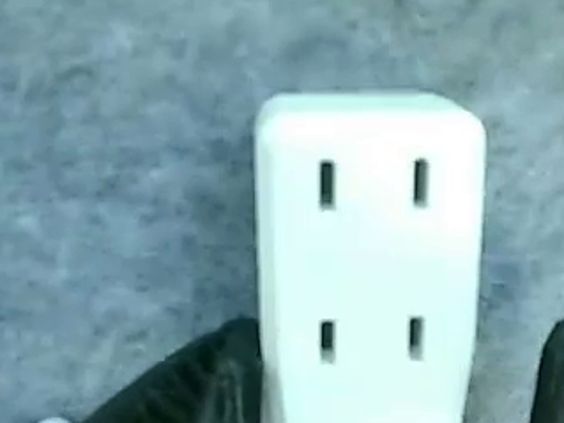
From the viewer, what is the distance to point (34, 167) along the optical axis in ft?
0.384

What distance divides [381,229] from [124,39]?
0.045 metres

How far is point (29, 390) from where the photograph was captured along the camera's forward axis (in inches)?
4.96

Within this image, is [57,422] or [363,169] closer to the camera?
[363,169]

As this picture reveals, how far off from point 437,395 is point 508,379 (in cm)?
2.6

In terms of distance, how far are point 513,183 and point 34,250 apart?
74 millimetres

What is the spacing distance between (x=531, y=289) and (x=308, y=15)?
0.186 ft

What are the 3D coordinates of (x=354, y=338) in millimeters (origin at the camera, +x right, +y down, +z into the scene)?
(10, 17, 109)

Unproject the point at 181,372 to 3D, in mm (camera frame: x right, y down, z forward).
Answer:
(-13, 21, 106)

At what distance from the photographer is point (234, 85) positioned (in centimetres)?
11.6

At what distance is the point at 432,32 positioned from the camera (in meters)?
0.116

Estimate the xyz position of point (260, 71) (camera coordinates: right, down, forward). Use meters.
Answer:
(-0.003, -0.020, 0.115)

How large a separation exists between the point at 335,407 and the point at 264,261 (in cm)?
2.3

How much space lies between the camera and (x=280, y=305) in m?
0.107

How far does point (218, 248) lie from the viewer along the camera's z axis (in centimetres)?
12.2

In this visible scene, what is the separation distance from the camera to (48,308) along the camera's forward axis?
0.123m

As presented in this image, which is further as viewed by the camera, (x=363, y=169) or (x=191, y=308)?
(x=191, y=308)

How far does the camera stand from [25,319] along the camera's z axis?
12.3cm

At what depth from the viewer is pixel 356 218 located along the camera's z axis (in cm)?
10.4
